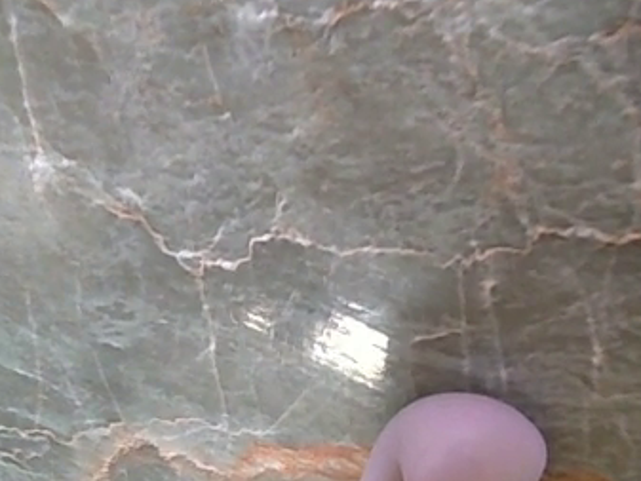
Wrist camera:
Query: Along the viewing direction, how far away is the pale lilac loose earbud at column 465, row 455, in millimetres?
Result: 78 mm
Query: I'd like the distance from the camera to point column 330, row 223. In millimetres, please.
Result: 89 mm
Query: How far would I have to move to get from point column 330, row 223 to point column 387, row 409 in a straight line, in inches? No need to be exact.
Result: 1 in
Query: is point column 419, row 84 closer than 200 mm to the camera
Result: yes
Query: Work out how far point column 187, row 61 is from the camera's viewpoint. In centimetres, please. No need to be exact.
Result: 9 cm
